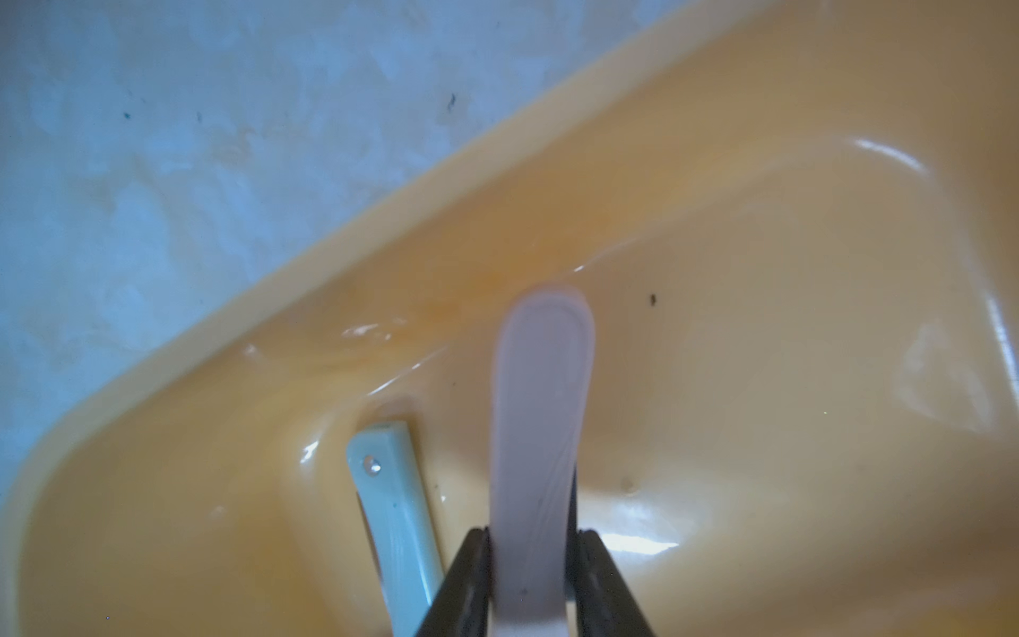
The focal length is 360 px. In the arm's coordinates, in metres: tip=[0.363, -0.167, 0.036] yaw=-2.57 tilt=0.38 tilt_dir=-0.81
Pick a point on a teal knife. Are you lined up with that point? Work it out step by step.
Teal knife: at (394, 513)
Going straight down, the gripper lands at: (518, 533)
Error right in the image ~ -0.042 m
Error up in the image ~ -0.005 m, ignoring height (the point only appears above the landing spot because of the viewpoint)
Image right, in the arm's axes = (cos(yaw), sin(yaw)) = (cos(-2.57), sin(-2.57)) = (-0.841, -0.541)
Image up, in the arm's axes = (-sin(yaw), cos(yaw)) = (0.541, -0.841)
Move = error right * image right + error up * image up = -0.042 * (-0.841, -0.541) + (-0.005) * (0.541, -0.841) = (0.033, 0.027) m
New position = tip + move = (0.363, -0.167) + (0.033, 0.027) = (0.396, -0.140) m
Length of the move = sqrt(0.033**2 + 0.027**2) = 0.043 m
Lined up (within 0.02 m)? 0.043 >= 0.02, so no
